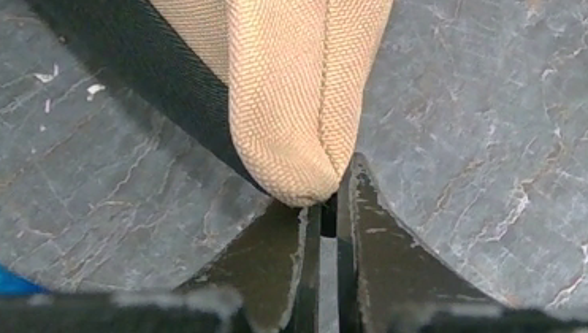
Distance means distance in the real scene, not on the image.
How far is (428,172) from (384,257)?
256 millimetres

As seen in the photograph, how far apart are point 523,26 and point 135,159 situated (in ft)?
0.803

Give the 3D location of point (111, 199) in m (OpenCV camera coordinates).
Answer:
(-0.079, 0.013, 0.310)

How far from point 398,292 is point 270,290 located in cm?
1.4

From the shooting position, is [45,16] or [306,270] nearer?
[306,270]

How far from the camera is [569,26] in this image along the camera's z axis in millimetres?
413

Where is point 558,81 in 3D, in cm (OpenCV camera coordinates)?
(15.4, -4.9, 38.5)

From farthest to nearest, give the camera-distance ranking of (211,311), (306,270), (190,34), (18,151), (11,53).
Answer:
(11,53), (18,151), (190,34), (306,270), (211,311)

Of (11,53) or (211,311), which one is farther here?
(11,53)

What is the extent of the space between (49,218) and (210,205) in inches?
2.63

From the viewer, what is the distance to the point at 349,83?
0.121 metres

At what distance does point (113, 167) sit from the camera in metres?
0.318

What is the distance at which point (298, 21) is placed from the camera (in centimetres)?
11.4

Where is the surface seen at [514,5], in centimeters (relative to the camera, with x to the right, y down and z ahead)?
(13.9, -10.1, 41.6)

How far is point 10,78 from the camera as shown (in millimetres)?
337

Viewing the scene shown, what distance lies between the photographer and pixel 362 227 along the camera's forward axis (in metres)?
0.101

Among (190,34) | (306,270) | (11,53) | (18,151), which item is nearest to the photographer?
(306,270)

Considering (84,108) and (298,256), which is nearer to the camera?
(298,256)

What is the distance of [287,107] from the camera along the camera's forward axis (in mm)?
114

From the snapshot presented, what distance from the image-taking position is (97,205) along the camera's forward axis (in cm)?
30.7

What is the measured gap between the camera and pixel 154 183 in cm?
31.6
